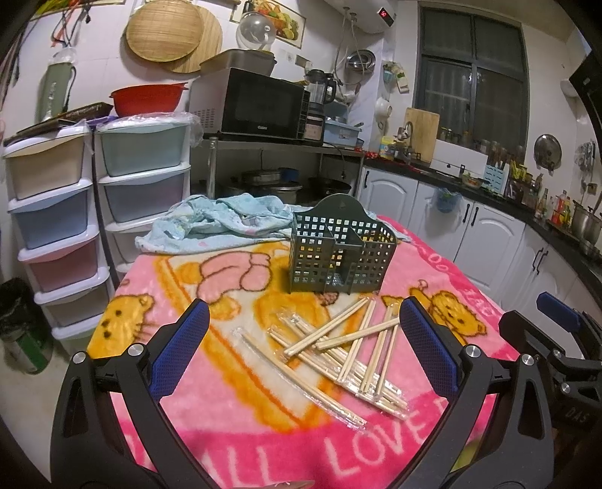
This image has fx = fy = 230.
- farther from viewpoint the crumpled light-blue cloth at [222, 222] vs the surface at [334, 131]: surface at [334, 131]
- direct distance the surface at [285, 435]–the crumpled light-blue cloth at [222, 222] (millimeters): 467
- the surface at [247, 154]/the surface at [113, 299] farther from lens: surface at [247, 154]
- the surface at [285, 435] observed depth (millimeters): 170
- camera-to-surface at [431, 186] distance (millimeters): 1321
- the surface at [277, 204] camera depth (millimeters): 636
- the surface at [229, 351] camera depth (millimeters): 262
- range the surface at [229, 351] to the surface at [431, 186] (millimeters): 1503
